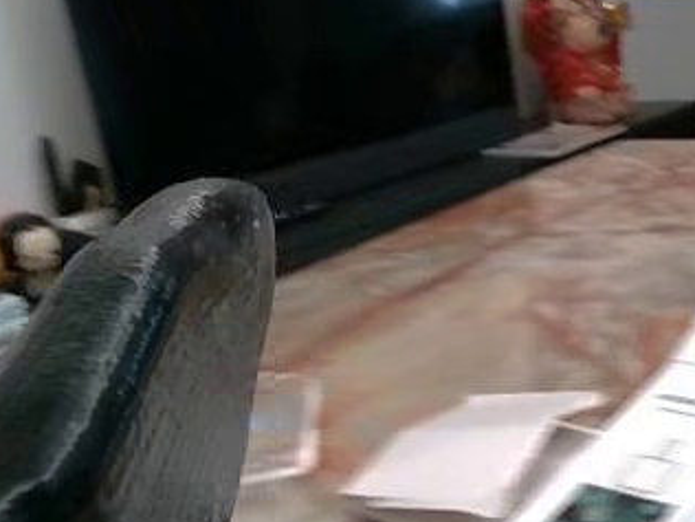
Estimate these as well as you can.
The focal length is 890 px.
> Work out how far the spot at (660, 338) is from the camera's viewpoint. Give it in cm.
It's about 49.9 centimetres away.
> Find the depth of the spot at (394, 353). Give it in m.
That's 0.563 metres.
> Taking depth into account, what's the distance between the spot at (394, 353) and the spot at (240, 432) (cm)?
approx 48.0 centimetres
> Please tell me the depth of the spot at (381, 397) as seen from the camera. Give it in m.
Estimated at 0.504 metres.
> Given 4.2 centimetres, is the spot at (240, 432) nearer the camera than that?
no
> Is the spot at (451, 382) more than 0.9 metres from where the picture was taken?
no
